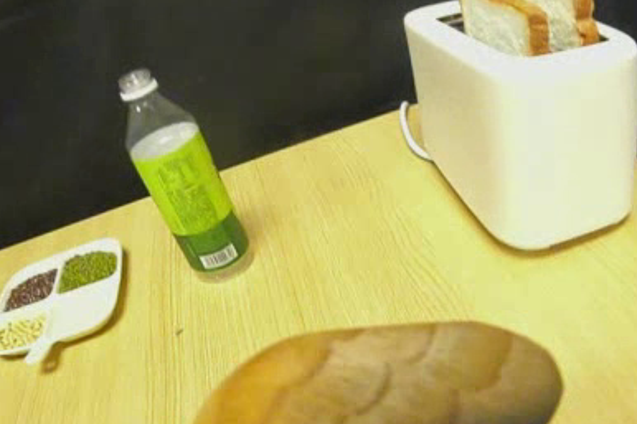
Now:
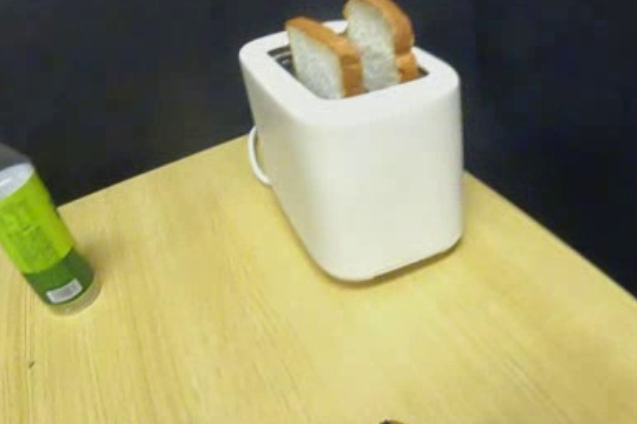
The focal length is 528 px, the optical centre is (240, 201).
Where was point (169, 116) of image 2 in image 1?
[317, 89]
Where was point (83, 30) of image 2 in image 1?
[234, 0]
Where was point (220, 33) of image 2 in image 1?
[367, 9]
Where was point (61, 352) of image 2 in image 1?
[212, 320]
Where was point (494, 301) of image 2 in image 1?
out of view
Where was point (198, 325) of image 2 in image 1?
[366, 294]
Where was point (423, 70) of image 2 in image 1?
[602, 36]
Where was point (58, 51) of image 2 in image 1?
[208, 21]
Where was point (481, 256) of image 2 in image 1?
out of view
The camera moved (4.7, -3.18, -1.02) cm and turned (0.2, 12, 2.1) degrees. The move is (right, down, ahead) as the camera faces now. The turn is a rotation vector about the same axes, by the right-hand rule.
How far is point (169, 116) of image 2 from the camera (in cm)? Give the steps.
Same point in image 1: (317, 89)
Lens distortion: too large to triangulate
Estimated depth ≈ 64.4 cm
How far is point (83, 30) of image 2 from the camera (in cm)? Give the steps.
Same point in image 1: (234, 0)
Lens distortion: too large to triangulate
Estimated depth ≈ 55.8 cm
